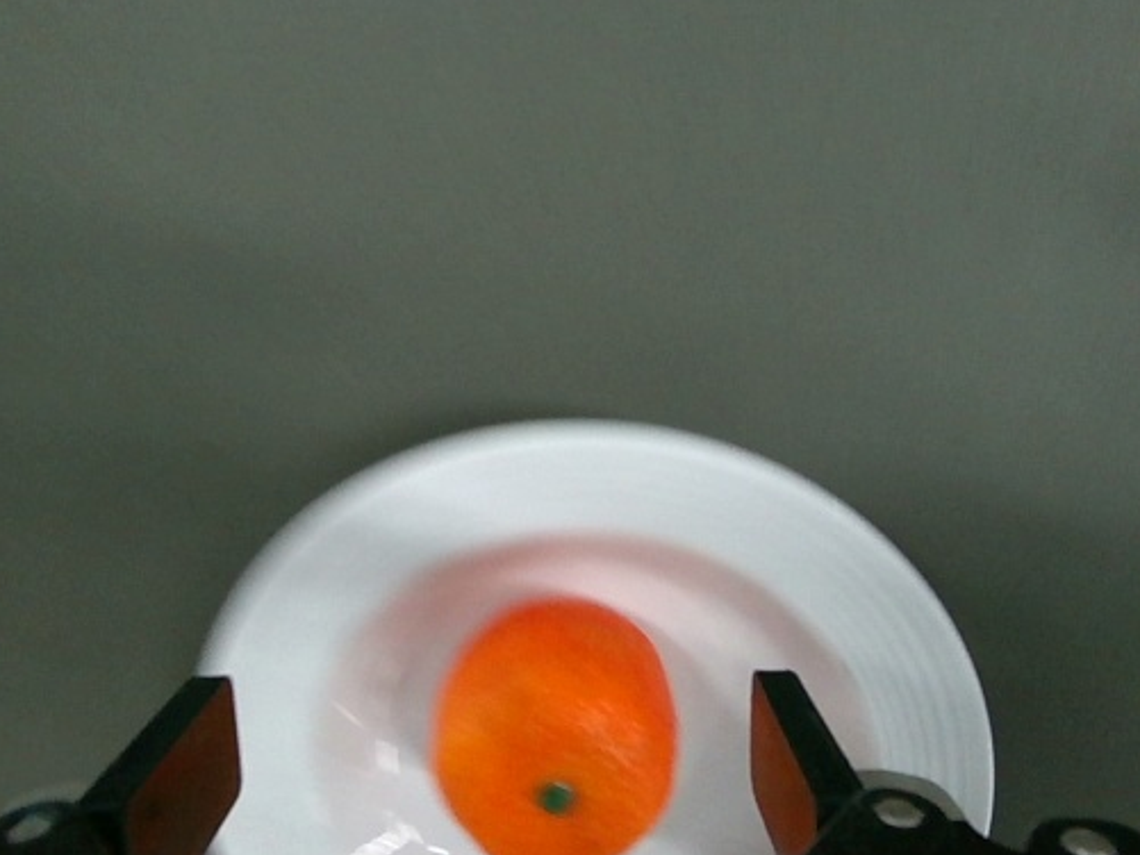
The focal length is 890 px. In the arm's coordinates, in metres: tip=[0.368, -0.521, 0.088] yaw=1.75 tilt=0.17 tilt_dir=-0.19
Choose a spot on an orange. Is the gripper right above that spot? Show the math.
Orange: pixel (554, 717)
Where the gripper would land: (532, 559)
Offset right in the image ≈ 0.008 m
Offset up in the image ≈ -0.024 m
Image right, in the arm's axes = (cos(yaw), sin(yaw)) = (cos(1.75), sin(1.75)) = (-0.178, 0.984)
Image up, in the arm's axes = (-sin(yaw), cos(yaw)) = (-0.984, -0.178)
Move = offset right * image right + offset up * image up = 0.008 * (-0.178, 0.984) + (-0.024) * (-0.984, -0.178) = (0.022, 0.012) m
Target = tip + move = (0.368, -0.521) + (0.022, 0.012) = (0.390, -0.509) m
Length of the move = sqrt(0.022^2 + 0.012^2) = 0.025 m
Lined up (within 0.02 m)? 0.025 >= 0.02, so no
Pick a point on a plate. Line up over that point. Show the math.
Plate: pixel (736, 560)
Where the gripper would land: (532, 559)
Offset right in the image ≈ 0.054 m
Offset up in the image ≈ 0.001 m
Image right, in the arm's axes = (cos(yaw), sin(yaw)) = (cos(1.75), sin(1.75)) = (-0.178, 0.984)
Image up, in the arm's axes = (-sin(yaw), cos(yaw)) = (-0.984, -0.178)
Move = offset right * image right + offset up * image up = 0.054 * (-0.178, 0.984) + 0.001 * (-0.984, -0.178) = (-0.011, 0.053) m
Target = tip + move = (0.368, -0.521) + (-0.011, 0.053) = (0.357, -0.468) m
Length of the move = sqrt((-0.011)^2 + 0.053^2) = 0.054 m
Lined up to begin with (within 0.02 m)? 0.054 >= 0.02, so no
